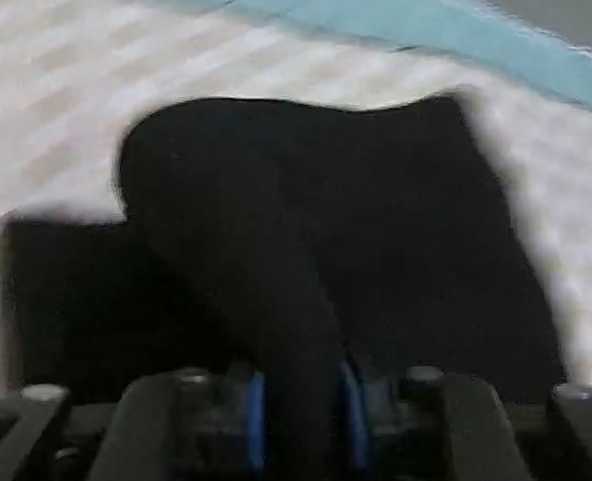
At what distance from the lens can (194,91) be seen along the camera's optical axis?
1.183ft

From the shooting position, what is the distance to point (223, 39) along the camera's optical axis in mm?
396

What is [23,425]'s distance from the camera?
85mm

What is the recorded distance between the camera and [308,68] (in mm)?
415

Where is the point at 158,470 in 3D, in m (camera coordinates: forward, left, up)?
(0.077, 0.016, -0.027)

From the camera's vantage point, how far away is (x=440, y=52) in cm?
48.1

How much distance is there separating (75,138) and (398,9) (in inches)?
11.30

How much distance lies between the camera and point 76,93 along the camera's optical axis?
321mm

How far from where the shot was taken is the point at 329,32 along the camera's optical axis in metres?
0.445

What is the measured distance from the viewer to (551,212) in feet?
1.394

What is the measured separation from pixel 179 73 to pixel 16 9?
9.8cm

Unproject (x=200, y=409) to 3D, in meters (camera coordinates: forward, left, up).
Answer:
(0.102, 0.014, -0.026)

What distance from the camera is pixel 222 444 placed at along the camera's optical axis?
0.097 m

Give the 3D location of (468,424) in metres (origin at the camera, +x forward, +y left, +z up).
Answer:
(0.087, -0.023, -0.025)
